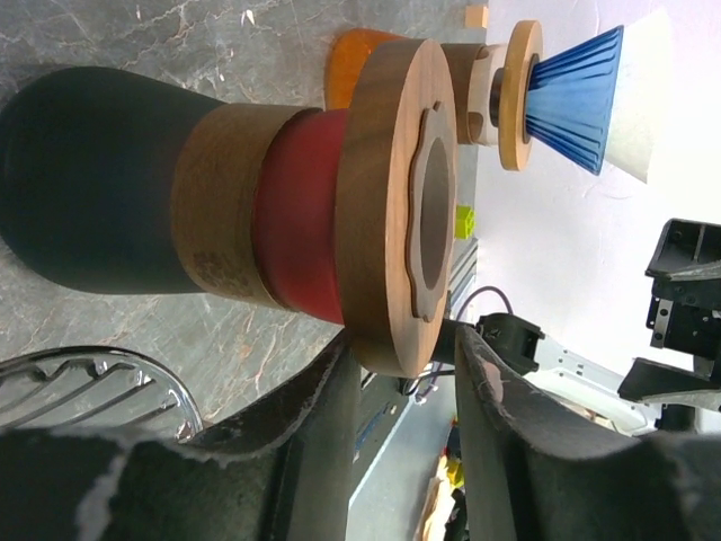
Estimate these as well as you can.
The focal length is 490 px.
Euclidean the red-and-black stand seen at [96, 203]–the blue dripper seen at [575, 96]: 26.4 centimetres
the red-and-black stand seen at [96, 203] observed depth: 16.8 centimetres
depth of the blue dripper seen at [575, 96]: 28.9 centimetres
